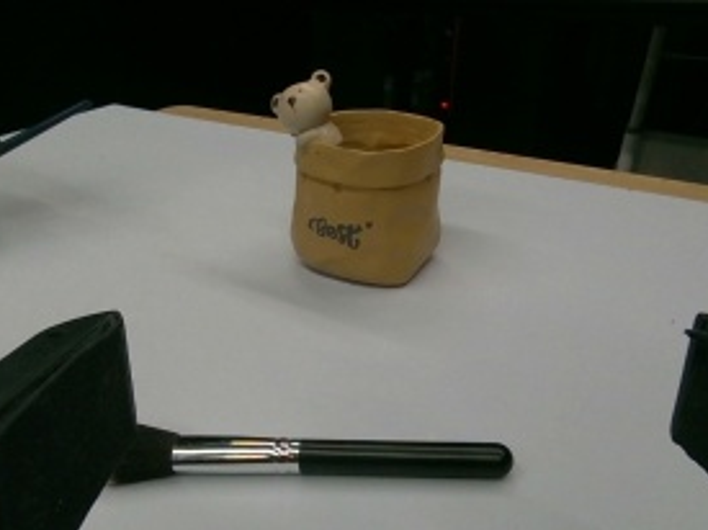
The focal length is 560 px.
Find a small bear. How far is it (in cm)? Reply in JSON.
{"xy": [307, 111], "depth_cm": 27.1}
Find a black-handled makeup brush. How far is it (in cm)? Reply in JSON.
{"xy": [348, 456], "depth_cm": 19.4}
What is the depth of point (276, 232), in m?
0.371
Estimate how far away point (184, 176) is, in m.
0.468
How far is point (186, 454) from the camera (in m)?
0.199
